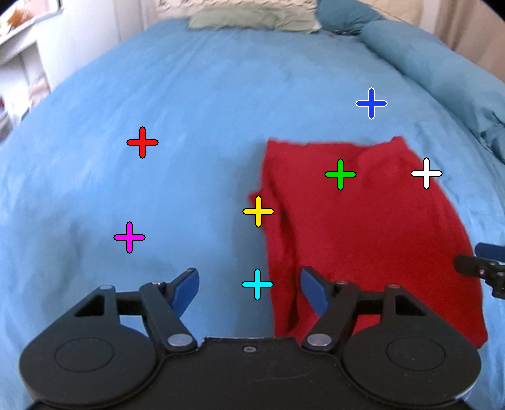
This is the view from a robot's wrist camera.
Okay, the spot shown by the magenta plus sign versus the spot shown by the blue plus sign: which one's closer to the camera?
spot shown by the magenta plus sign

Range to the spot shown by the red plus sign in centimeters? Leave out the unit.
27.8

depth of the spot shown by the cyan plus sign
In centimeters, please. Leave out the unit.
17.7

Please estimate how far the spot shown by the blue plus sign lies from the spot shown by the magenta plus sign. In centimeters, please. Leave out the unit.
47.5

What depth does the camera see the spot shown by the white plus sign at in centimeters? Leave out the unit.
22.0

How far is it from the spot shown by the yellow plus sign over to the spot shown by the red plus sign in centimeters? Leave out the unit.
19.2

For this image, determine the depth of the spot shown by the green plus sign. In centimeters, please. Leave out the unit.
21.2

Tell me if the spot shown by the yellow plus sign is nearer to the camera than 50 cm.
yes

